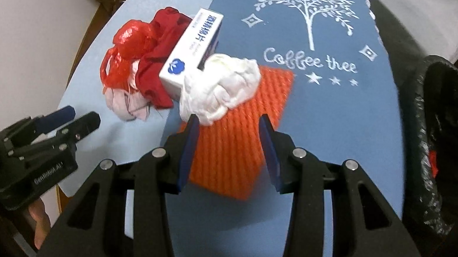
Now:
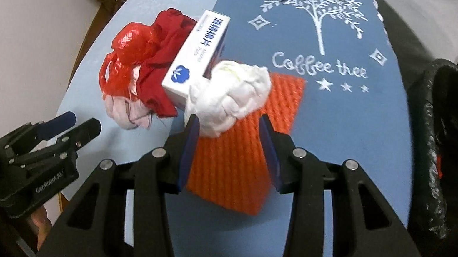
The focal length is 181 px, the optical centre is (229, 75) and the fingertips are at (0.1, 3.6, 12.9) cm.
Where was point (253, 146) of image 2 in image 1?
[244, 134]
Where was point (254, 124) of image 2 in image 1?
[245, 114]
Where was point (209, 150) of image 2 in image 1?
[203, 138]
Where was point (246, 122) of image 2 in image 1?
[238, 111]
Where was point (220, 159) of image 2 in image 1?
[213, 146]
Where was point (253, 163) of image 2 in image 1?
[243, 150]
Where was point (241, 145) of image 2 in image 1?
[232, 133]
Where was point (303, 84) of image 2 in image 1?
[292, 77]
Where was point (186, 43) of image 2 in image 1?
[182, 38]
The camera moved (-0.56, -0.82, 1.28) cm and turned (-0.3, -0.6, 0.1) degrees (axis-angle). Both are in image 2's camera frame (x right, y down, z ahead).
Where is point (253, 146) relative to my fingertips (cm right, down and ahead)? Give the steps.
In image 1: (244, 134)
Lens distortion: too large to triangulate
Depth ≈ 15.0 cm
Right of the camera ≈ 2.1 cm
Down from the camera ≈ 6.3 cm
Offset = (right, down, depth) - fingertips = (2.1, 6.3, 15.0) - (0.1, 3.6, 12.9) = (2.0, 2.7, 2.1) cm
Between the fingers? no
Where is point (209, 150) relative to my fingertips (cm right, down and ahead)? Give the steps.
In image 1: (203, 138)
Lens distortion: too large to triangulate
Depth ≈ 15.3 cm
Right of the camera ≈ -1.8 cm
Down from the camera ≈ 6.8 cm
Offset = (right, down, depth) - fingertips = (-1.8, 6.8, 15.3) - (0.1, 3.6, 12.9) = (-1.9, 3.2, 2.4) cm
Between the fingers? no
